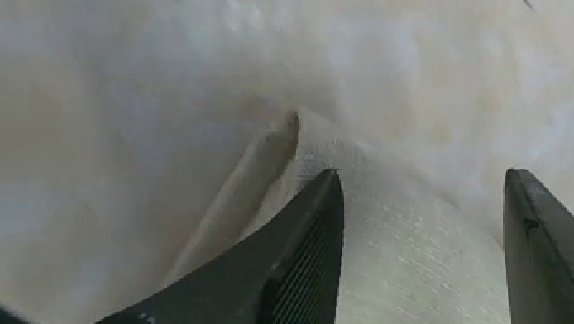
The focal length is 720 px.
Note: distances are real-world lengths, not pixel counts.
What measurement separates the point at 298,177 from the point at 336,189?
0.02 m

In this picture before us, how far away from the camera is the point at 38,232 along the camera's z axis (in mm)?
148

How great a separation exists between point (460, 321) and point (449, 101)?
0.06 metres

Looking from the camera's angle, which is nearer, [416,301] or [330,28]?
[330,28]

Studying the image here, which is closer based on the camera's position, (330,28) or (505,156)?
(330,28)

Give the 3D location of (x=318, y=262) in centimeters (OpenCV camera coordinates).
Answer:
(0.5, 1.6, 11.7)

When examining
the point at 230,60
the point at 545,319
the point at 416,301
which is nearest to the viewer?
the point at 545,319

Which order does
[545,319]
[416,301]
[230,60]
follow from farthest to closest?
[416,301] → [230,60] → [545,319]

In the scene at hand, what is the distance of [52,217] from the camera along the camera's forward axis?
14.8 centimetres

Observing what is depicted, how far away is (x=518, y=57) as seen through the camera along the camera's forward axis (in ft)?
0.63

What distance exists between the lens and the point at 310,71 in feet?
0.54

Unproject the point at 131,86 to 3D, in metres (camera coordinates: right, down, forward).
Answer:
(-0.030, -0.015, 0.147)

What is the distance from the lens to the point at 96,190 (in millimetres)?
151

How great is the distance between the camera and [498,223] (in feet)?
0.68

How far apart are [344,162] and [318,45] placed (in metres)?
0.03

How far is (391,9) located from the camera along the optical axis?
16.9cm

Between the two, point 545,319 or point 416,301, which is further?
point 416,301

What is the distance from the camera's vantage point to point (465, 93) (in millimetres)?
186

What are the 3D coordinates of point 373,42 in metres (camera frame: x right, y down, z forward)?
(0.021, -0.029, 0.169)

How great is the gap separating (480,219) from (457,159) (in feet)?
0.07

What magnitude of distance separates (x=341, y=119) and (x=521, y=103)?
0.06 metres

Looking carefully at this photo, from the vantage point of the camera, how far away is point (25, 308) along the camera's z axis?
0.15 meters

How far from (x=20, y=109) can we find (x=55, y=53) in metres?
0.01
